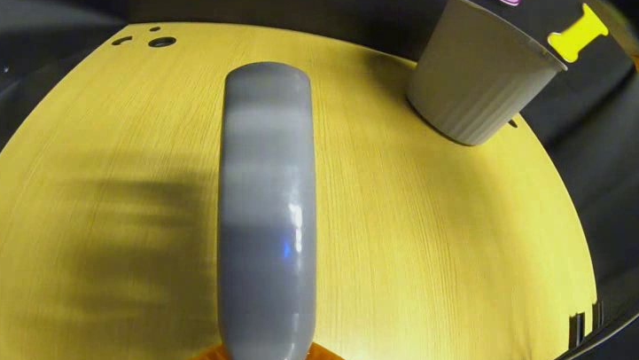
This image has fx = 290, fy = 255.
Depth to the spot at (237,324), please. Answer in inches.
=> 3.6 in
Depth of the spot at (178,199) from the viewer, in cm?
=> 23.1 cm
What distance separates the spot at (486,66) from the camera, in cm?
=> 30.2 cm
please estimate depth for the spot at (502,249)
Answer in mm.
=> 306 mm
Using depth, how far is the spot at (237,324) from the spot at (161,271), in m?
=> 0.135 m
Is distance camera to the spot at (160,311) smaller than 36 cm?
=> Yes
